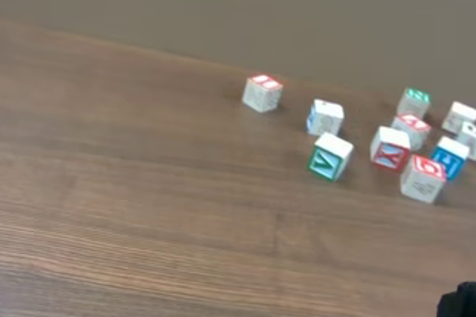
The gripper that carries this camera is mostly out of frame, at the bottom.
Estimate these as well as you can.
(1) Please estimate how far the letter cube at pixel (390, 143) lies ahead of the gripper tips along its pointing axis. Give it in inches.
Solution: 14.2
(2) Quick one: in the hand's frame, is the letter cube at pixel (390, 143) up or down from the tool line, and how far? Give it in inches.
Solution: 5.6 down
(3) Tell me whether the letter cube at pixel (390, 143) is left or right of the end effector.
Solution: right
